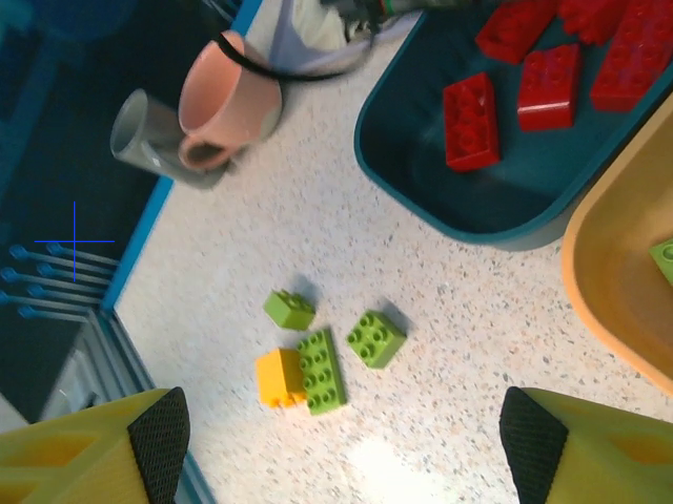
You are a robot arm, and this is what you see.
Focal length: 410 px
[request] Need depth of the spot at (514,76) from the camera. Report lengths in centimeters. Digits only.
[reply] 29.9
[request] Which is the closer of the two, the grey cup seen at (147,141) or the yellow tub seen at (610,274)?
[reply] yellow tub
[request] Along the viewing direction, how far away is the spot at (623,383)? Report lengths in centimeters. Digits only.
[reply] 21.8
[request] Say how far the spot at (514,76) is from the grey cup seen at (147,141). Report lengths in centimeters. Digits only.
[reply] 36.4
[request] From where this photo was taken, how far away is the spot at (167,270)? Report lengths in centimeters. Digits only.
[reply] 55.2
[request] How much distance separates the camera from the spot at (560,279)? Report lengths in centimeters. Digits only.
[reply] 25.0
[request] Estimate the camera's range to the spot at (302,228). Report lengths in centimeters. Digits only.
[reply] 40.5
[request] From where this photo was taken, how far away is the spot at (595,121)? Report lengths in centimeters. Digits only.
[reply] 25.6
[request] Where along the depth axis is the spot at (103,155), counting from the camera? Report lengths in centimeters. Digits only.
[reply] 59.8
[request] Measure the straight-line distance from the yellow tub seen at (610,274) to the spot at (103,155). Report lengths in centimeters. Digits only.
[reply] 63.9
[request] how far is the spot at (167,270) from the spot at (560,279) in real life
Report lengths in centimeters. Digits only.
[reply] 47.4
